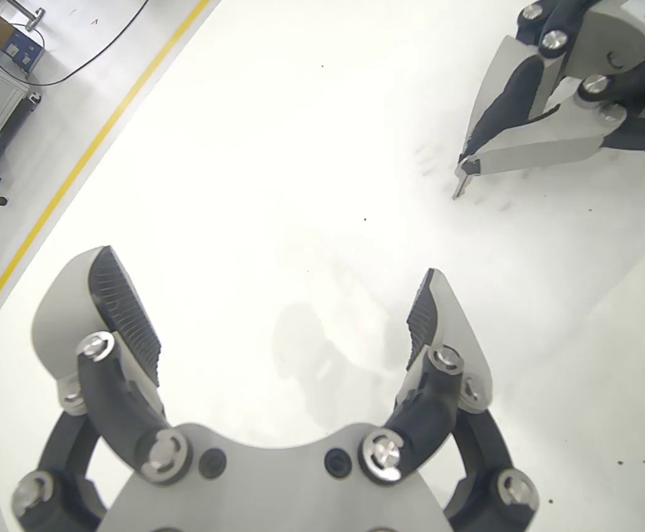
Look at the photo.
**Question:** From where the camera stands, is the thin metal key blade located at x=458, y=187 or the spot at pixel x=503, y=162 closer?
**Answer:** The spot at pixel x=503, y=162 is in front.

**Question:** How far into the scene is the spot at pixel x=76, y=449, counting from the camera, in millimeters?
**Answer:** Maybe 61mm.

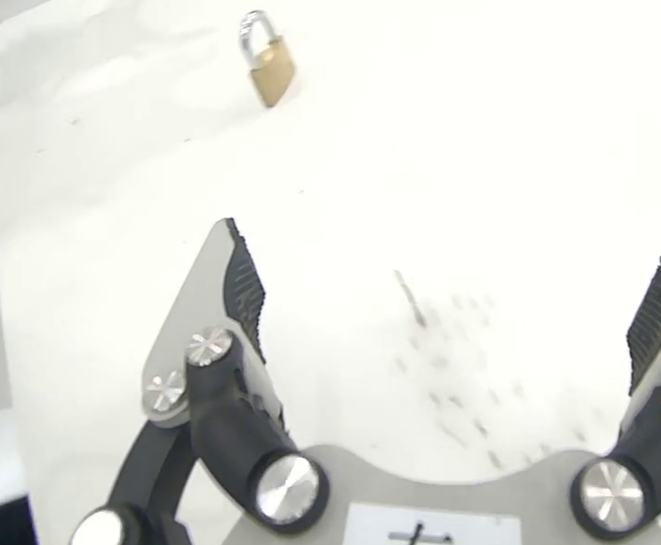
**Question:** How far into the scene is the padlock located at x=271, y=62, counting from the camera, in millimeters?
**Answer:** Maybe 311mm.

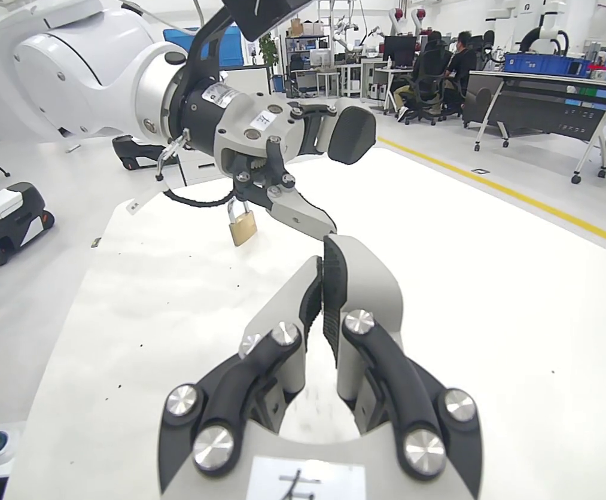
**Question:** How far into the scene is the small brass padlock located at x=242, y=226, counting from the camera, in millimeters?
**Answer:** Maybe 390mm.

